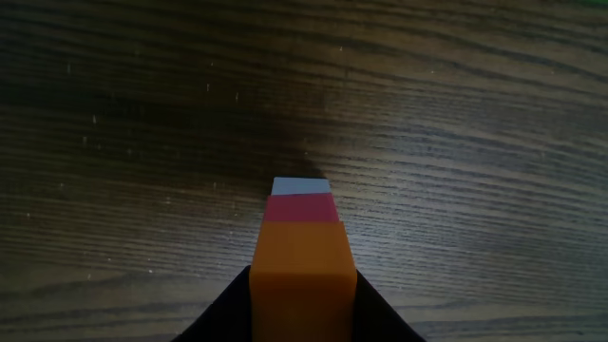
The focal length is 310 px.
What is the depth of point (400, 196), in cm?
15.1
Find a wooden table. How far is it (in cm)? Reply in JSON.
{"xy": [475, 142], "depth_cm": 14.5}
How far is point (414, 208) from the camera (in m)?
0.153
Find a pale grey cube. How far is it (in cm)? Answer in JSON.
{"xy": [302, 186], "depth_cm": 13.6}
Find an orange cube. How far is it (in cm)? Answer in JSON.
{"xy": [302, 256], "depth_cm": 8.4}
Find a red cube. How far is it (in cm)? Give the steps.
Location: (301, 207)
Edges: (268, 198), (334, 200)
Span in the image = sqrt((334 - 268)^2 + (200 - 198)^2) = 66 px
Real span: about 2.6 cm
Distance from the camera = focal length * real span / span in the image = 310 * 2.6 / 66 = 12.2 cm
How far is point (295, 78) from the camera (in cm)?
13.5
